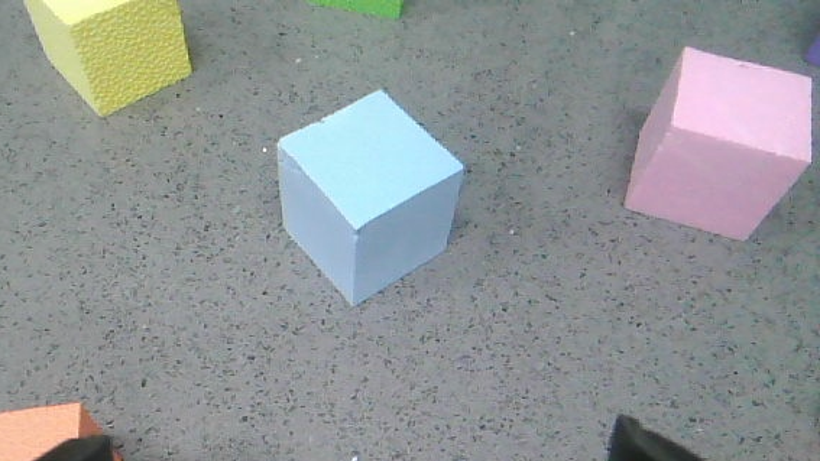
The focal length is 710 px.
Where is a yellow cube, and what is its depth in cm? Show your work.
Location: (117, 49)
Edges: (48, 57), (188, 57)
Size in the image = 188 - 48 = 140 px
True size ≈ 7.8 cm
Depth = focal length × true size / size in the image = 710 × 7.8 / 140 = 39.6 cm
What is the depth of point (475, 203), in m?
0.376
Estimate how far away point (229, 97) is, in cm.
40.9
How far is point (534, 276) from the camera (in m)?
0.352
